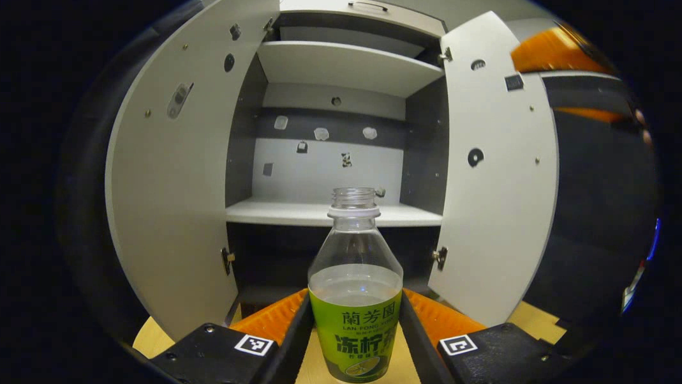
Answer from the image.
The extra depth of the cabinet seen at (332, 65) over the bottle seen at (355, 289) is 37.3 centimeters.
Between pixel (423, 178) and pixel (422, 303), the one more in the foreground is pixel (422, 303).
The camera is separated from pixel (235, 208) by 39.6 centimeters.
